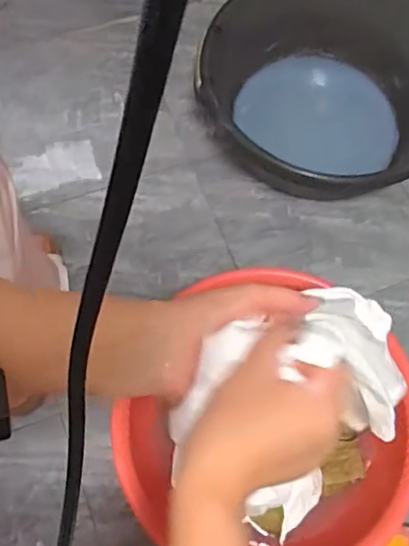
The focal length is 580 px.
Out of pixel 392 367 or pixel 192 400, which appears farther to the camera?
pixel 392 367

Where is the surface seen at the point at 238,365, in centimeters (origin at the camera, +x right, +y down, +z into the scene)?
(2.0, 5.5, 34.3)

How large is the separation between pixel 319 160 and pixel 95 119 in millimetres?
390

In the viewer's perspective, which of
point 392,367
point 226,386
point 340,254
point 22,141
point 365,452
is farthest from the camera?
point 22,141

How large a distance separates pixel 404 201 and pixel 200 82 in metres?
0.391

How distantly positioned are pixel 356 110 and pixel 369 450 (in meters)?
0.553

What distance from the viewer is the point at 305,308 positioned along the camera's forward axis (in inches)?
16.03

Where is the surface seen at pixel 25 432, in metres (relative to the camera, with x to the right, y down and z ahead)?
(-0.245, 0.220, 0.806)

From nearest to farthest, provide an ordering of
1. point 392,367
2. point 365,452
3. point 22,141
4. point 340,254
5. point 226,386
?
point 226,386, point 392,367, point 365,452, point 340,254, point 22,141

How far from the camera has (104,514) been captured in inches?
30.83

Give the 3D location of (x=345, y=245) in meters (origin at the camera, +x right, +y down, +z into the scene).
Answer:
(0.228, -0.044, 0.928)

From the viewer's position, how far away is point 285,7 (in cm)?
99.8

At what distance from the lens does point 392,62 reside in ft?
3.133

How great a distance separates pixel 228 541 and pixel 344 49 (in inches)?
35.46

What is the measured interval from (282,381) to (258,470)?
2.02 inches

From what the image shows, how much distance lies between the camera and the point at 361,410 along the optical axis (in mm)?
617

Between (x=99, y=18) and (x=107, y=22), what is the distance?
0.024 meters

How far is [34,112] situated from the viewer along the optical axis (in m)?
1.018

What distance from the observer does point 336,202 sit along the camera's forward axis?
0.955m

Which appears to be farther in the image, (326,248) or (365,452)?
(326,248)

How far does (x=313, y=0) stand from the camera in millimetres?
988

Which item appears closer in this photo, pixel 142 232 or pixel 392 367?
pixel 392 367

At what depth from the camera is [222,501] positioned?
1.021 ft
